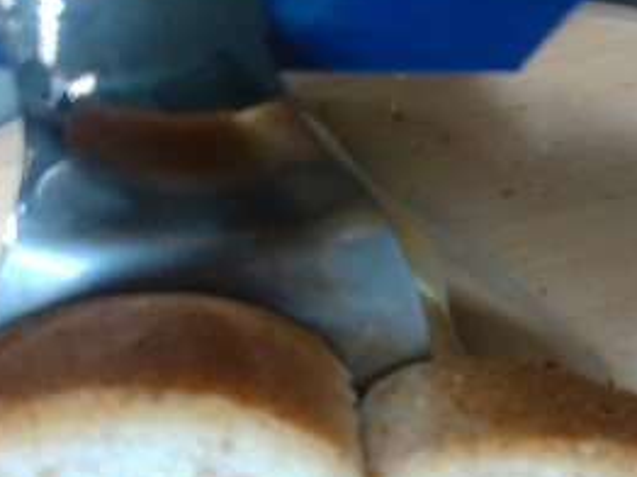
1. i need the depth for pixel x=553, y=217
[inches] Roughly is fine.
Roughly 5 inches from the viewpoint.
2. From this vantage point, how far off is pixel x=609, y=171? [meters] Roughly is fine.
Close to 0.12 meters.
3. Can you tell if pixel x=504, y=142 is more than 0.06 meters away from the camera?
Yes.
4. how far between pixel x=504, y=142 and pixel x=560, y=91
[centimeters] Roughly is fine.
roughly 1 centimeter
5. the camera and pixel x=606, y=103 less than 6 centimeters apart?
No.
